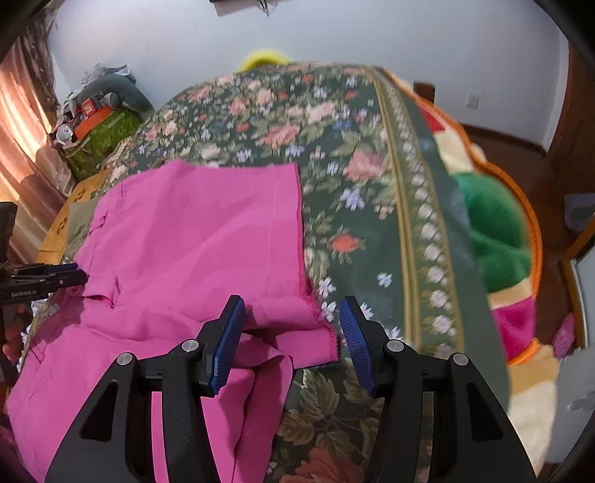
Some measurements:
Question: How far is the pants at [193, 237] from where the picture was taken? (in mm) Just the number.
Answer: 213

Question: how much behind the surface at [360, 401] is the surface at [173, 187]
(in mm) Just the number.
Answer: 135

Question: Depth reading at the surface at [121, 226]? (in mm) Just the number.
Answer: 218

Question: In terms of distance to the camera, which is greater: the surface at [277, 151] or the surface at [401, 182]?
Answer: surface at [277, 151]

